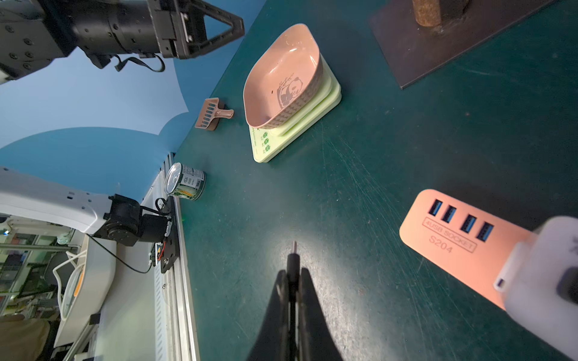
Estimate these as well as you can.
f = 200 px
Q: How far back from the lens is the spot at pixel (174,299) in mm? A rough figure will do. Number only.
A: 433
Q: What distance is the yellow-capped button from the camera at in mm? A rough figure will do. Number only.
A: Yellow-capped button not found.
Q: Calculate the distance from the spot at pixel (360,263) to the spot at pixel (330,158). I need it in mm. A rough figure will do. Number only.
A: 129
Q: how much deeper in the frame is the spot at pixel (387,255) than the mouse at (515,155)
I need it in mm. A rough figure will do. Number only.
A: Mouse not found.
Q: Measure the straight-line distance from the spot at pixel (388,339) to the matte peach power strip at (453,237). I need it in mm. A rough figure will do. Number only.
A: 105
